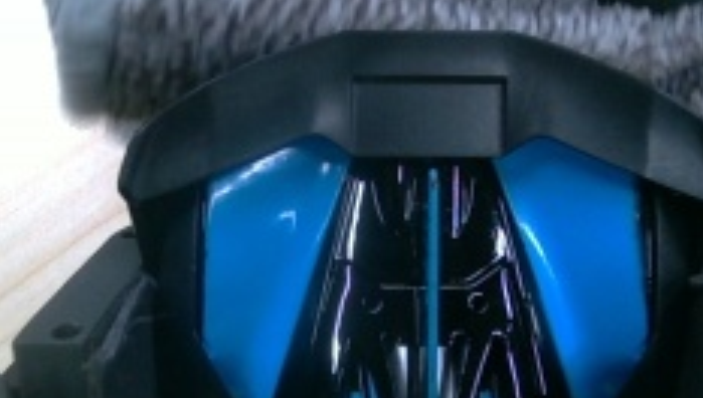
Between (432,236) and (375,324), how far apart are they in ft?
0.037

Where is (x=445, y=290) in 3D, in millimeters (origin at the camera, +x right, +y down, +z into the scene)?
(10, 10, 71)

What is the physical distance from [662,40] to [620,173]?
49 mm

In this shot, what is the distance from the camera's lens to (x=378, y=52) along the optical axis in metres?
0.072

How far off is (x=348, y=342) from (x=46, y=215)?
0.620 ft

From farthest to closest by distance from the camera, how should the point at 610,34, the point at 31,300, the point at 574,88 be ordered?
the point at 31,300, the point at 610,34, the point at 574,88

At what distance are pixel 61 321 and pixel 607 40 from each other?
0.092 m

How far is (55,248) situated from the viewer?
220 millimetres

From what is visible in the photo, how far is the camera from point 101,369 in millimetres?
62

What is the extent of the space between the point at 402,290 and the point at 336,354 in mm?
10

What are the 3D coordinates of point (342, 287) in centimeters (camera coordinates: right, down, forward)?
(-0.1, 1.0, 7.1)

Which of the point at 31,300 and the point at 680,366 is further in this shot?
the point at 31,300

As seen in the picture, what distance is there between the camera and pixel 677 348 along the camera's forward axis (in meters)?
0.074

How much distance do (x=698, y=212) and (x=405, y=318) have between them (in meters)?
0.035

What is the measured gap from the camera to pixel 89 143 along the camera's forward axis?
9.77 inches

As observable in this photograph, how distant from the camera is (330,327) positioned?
7.1cm

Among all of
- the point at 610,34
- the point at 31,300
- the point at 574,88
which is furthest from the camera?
the point at 31,300

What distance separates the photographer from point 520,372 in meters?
0.070

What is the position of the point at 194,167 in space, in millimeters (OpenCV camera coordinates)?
(-17, -3, 72)

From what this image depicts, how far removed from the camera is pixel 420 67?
71 millimetres

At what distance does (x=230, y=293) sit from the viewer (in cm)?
7.3

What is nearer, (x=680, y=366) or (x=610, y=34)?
(x=680, y=366)
